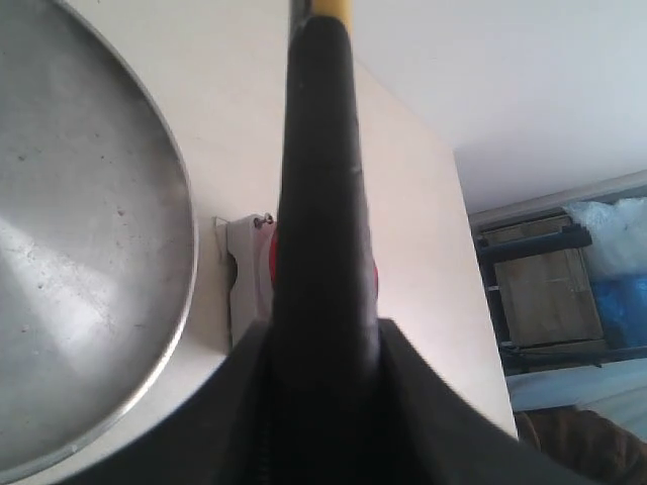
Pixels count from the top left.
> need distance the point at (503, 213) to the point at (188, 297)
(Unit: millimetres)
The real-world distance between the point at (503, 213) and the point at (188, 297) is approximately 1314 millimetres.
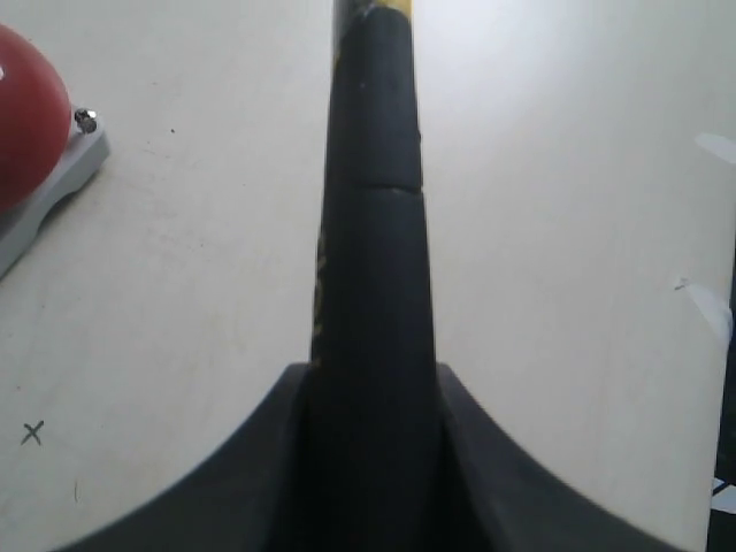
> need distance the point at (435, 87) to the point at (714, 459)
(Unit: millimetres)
The real-world distance between the point at (435, 87) and the point at (714, 459) is approximately 261 millimetres.
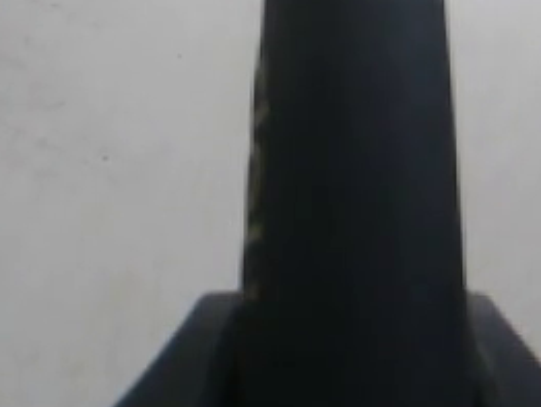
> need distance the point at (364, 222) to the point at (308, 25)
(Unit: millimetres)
The real-world distance between the point at (364, 222) and the point at (308, 25) is approximately 21 millimetres.
